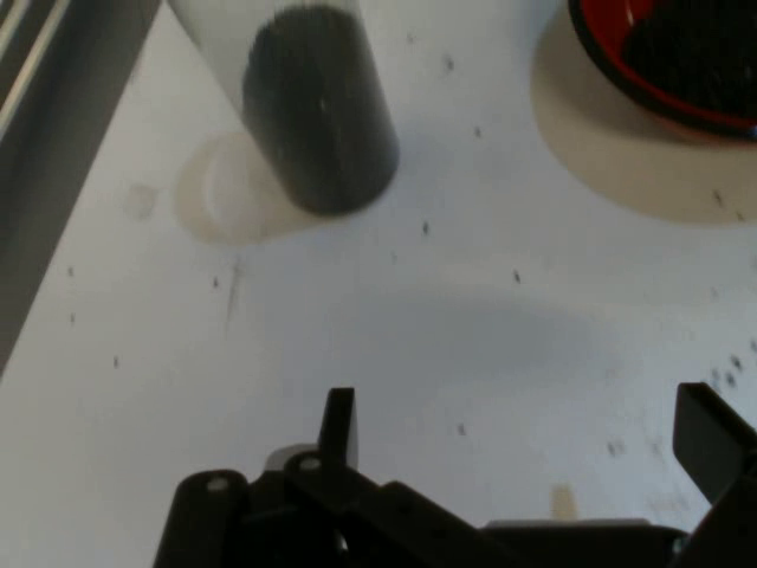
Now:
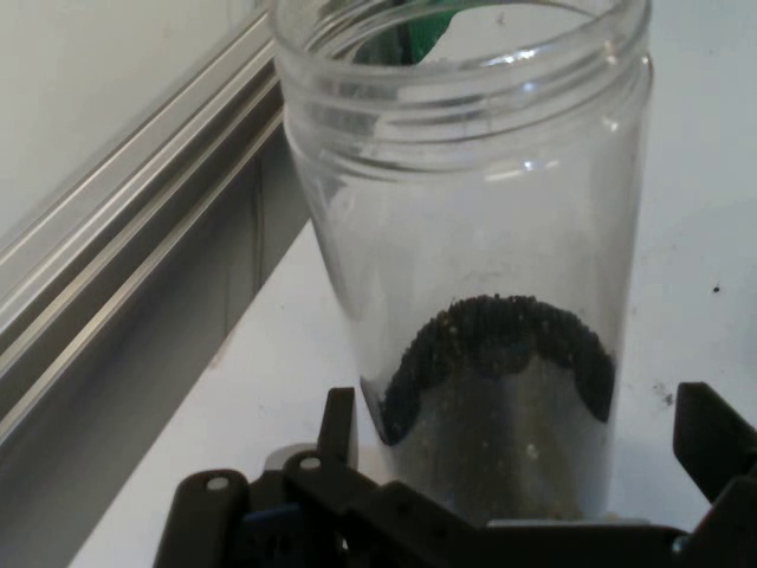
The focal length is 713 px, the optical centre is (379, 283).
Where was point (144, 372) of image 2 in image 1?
[85, 97]
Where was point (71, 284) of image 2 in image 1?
[4, 27]
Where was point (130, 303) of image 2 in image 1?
[57, 38]
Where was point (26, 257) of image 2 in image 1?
out of view
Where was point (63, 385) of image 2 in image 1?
[21, 112]
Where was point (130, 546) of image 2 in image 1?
[103, 209]
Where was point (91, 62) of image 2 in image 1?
out of view
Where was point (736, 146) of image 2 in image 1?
out of view
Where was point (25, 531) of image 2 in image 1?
[24, 230]
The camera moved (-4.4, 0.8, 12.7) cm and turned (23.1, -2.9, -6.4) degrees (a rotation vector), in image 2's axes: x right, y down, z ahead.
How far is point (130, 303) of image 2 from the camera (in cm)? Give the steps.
Same point in image 1: (57, 38)
Lens distortion: small
Corrected for the turn = (57, 38) rotated by (-23.1, 2.9, 6.4) degrees = (129, 306)
Shift in y = 306 - 303 = 3 px, too small to triangulate
Estimated depth ≈ 45.4 cm
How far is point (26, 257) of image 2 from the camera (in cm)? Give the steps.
Same point in image 1: out of view, so can't triangulate
Estimated depth ≈ 41.2 cm
